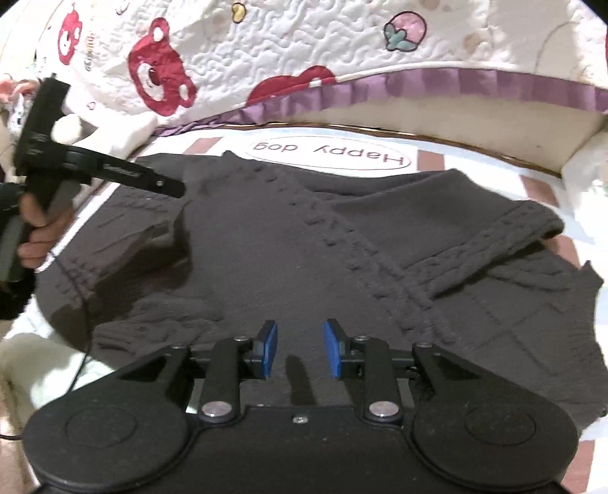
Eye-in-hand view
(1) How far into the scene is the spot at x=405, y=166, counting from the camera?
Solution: Approximately 38.0 cm
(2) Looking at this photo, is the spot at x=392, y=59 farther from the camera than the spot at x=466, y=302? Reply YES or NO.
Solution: YES
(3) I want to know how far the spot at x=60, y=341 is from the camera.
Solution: Approximately 24.9 cm
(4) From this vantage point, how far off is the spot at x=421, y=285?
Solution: Approximately 23.1 cm
